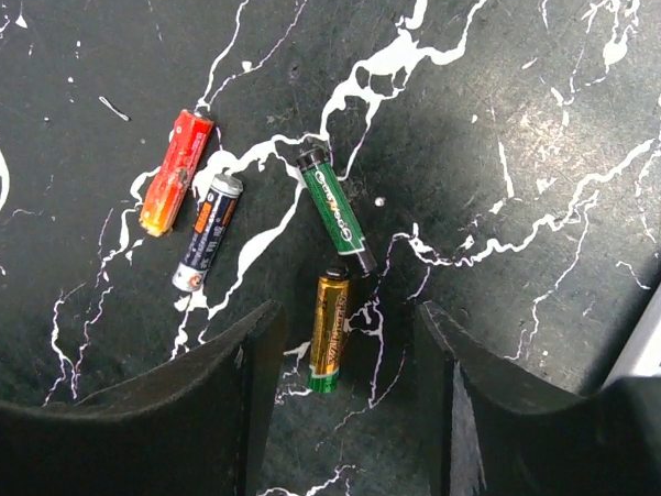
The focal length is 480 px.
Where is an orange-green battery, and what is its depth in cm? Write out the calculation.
Position in the image: (333, 279)
Edge pixels: (323, 391), (337, 265)
Size in the image = sqrt((337 - 323)^2 + (391 - 265)^2) = 127 px
Physical size ≈ 4.4 cm
Depth = focal length * physical size / size in the image = 480 * 4.4 / 127 = 16.6 cm
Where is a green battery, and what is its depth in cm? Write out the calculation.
Position in the image: (314, 163)
Edge pixels: (308, 150), (365, 275)
Size in the image = sqrt((365 - 308)^2 + (275 - 150)^2) = 137 px
Physical size ≈ 4.3 cm
Depth = focal length * physical size / size in the image = 480 * 4.3 / 137 = 15.1 cm
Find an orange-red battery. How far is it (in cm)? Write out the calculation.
Position in the image: (167, 188)
Edge pixels: (149, 233), (198, 113)
Size in the image = sqrt((198 - 149)^2 + (233 - 113)^2) = 130 px
Physical size ≈ 4.4 cm
Depth = focal length * physical size / size in the image = 480 * 4.4 / 130 = 16.2 cm
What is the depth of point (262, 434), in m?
0.120
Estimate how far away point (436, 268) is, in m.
0.159
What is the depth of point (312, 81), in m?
0.152
